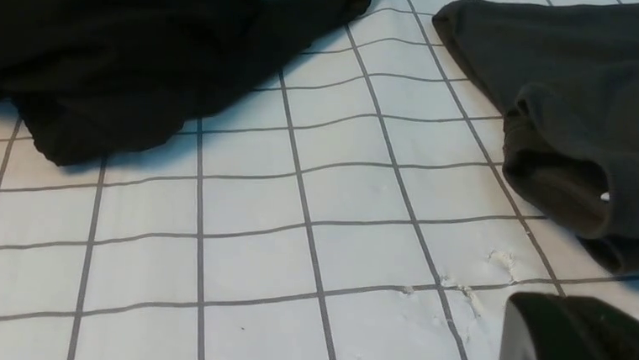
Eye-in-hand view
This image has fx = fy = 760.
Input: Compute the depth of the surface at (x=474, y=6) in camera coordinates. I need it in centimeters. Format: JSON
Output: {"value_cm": 48.3}
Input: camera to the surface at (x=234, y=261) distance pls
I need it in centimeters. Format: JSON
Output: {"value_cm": 31.7}
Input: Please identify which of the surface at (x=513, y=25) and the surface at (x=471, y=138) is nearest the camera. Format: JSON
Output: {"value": "surface at (x=471, y=138)"}
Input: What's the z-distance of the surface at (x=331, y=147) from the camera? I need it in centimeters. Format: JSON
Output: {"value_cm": 38.2}
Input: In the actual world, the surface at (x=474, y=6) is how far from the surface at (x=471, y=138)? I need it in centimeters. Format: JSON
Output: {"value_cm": 12.6}
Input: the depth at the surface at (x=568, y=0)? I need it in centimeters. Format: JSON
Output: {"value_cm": 52.3}
